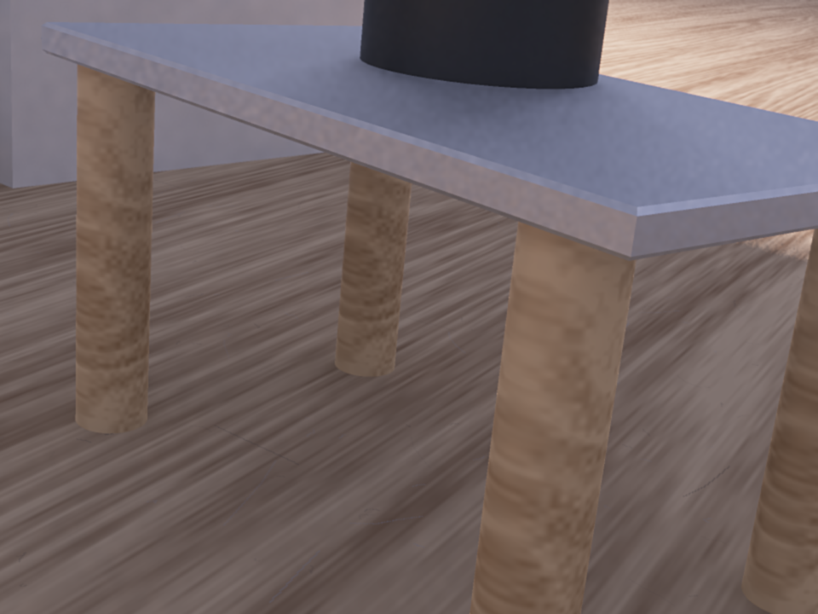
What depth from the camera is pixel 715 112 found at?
268 mm

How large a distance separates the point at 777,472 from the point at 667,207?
0.114 metres

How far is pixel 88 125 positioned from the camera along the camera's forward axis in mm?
306

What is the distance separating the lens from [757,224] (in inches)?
7.53

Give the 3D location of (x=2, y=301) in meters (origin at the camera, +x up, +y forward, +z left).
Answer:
(0.002, 0.423, 0.142)

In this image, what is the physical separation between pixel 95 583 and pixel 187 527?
0.103ft

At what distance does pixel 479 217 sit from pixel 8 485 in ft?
1.122

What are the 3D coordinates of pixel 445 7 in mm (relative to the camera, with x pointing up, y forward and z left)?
(67, 272, -8)

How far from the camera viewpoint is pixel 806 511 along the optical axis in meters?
0.265

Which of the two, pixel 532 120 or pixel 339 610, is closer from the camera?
pixel 532 120

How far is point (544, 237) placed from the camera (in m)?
0.188

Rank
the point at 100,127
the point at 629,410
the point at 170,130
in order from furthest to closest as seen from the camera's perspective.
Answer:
1. the point at 170,130
2. the point at 629,410
3. the point at 100,127

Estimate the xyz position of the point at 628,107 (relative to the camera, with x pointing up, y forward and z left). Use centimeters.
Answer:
(4.3, 26.3, -4.8)

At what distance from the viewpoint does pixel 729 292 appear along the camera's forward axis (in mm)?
516

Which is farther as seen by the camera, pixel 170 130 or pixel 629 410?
pixel 170 130

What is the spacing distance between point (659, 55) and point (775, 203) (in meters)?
1.302

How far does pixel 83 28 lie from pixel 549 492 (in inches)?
7.19

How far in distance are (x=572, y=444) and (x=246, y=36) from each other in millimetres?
174

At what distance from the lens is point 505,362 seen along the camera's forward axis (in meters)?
0.199

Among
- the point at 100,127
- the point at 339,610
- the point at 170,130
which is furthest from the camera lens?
the point at 170,130

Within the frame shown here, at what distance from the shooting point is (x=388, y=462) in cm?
33.0

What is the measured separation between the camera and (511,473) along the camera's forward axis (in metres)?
0.201
